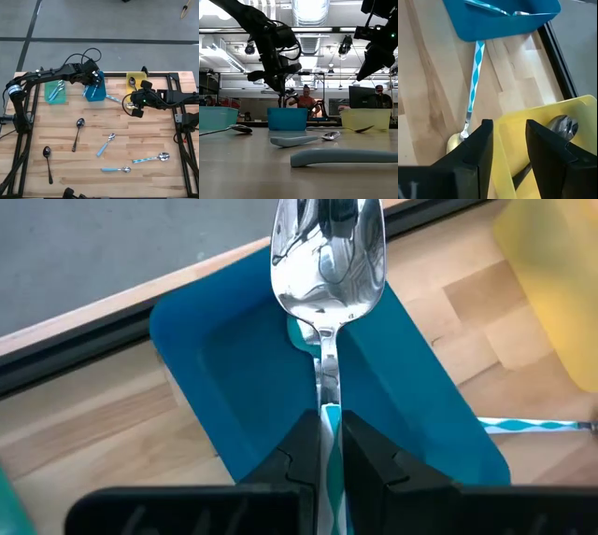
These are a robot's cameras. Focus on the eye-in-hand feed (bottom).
sensor-to-shiny silver bowl @ (326, 255) distance: 109 mm
camera range to the surface at (149, 253): 1074 mm
the surface at (504, 296) distance to camera: 251 mm
depth excess of the surface at (399, 215) over the surface at (135, 425): 32 mm
